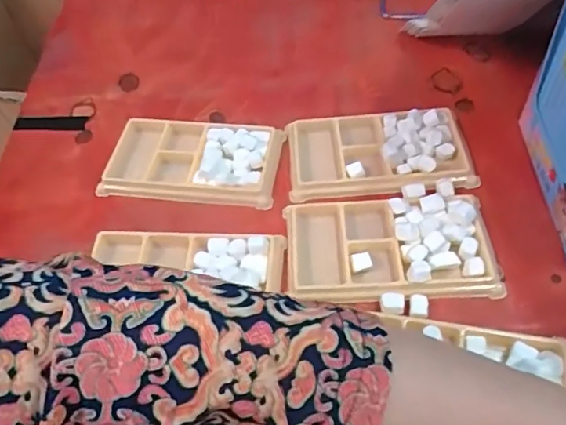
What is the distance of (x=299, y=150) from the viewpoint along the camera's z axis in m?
0.416

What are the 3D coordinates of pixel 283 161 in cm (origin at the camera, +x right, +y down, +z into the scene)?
(0.0, -4.1, 40.7)

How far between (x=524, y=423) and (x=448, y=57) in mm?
392

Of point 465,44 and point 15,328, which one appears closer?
point 15,328

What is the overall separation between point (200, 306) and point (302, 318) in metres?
0.031

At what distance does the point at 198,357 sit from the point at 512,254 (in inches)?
10.49

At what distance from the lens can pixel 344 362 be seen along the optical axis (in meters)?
0.145

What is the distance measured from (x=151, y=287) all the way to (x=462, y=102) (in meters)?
0.362

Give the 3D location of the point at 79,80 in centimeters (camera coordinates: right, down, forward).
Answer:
(-19.3, -12.5, 47.9)

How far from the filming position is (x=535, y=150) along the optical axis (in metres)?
0.371

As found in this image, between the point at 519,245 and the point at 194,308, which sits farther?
the point at 519,245

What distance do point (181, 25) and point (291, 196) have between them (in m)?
0.250

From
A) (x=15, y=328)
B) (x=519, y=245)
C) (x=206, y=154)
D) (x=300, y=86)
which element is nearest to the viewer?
(x=15, y=328)

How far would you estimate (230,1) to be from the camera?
0.546 metres

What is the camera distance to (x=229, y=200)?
381 millimetres

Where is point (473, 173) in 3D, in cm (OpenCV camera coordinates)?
(14.2, -2.9, 37.5)

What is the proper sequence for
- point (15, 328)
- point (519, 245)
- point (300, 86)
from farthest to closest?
point (300, 86), point (519, 245), point (15, 328)

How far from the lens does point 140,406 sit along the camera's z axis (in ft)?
0.478

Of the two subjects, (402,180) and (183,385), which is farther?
(402,180)

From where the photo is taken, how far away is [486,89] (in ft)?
1.438

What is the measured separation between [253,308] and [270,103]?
343 mm

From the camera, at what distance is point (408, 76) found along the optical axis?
1.533 ft

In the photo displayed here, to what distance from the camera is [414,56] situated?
475mm
